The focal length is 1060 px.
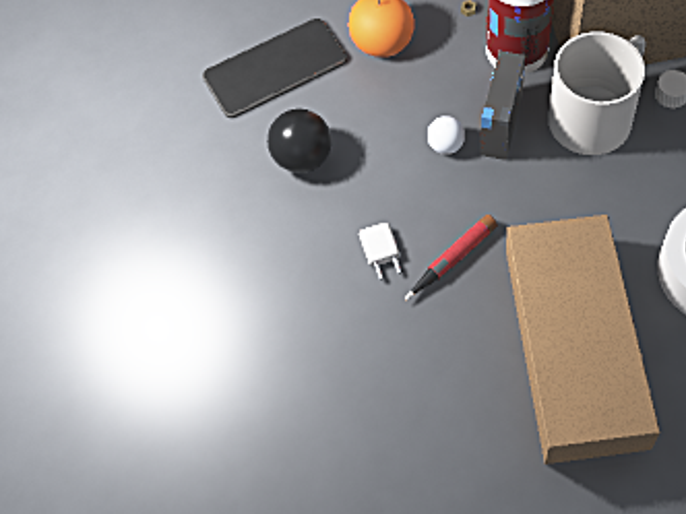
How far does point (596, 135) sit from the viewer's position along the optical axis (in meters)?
1.067

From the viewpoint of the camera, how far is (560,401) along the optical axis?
933mm

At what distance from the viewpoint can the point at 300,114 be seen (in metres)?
1.083

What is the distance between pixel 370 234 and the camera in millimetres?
1070

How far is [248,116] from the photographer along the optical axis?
1166 mm

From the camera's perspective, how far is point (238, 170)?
1.136 meters
